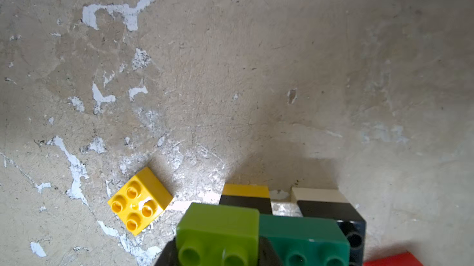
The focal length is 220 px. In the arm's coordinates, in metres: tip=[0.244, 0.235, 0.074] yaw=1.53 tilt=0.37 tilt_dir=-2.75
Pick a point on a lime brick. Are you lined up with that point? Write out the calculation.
Lime brick: at (217, 231)
Spot straight below the gripper: (216, 251)
Offset right in the image ≈ 0.002 m
Offset up in the image ≈ 0.016 m
Image right, in the arm's axes = (cos(yaw), sin(yaw)) = (cos(1.53), sin(1.53)) = (0.041, 0.999)
Image up, in the arm's axes = (-sin(yaw), cos(yaw)) = (-0.999, 0.041)
Move = offset right · image right + offset up · image up = 0.002 · (0.041, 0.999) + 0.016 · (-0.999, 0.041) = (-0.016, 0.003) m
New position = tip + move = (0.244, 0.235) + (-0.016, 0.003) = (0.228, 0.238) m
Distance to move = √((-0.016)² + 0.003²) = 0.016 m
Lined up (within 0.02 m)? 0.016 < 0.02, so yes
